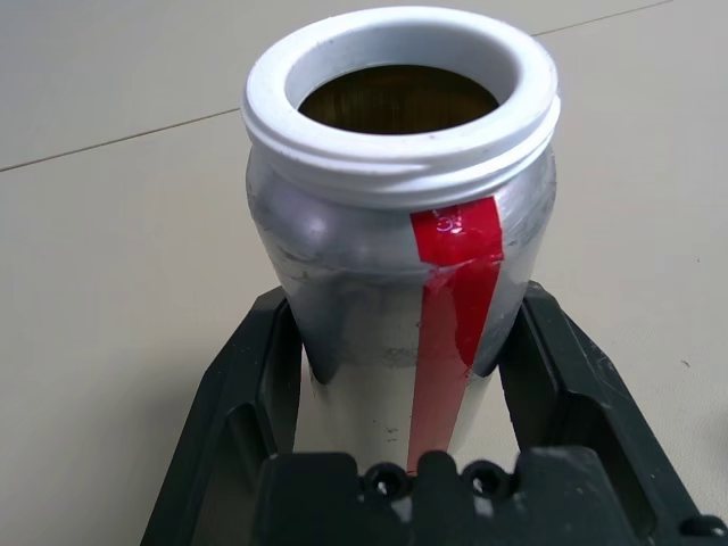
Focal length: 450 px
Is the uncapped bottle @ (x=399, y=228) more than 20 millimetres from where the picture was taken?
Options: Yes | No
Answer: Yes
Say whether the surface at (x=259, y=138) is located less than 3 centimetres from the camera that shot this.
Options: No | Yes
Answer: No
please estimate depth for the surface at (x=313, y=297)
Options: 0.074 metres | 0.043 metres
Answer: 0.074 metres
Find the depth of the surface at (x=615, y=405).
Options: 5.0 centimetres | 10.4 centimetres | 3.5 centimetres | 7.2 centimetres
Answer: 7.2 centimetres
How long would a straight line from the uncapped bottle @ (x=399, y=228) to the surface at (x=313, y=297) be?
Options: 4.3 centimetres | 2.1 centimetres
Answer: 2.1 centimetres
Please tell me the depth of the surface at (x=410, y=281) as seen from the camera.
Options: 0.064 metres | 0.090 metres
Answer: 0.064 metres
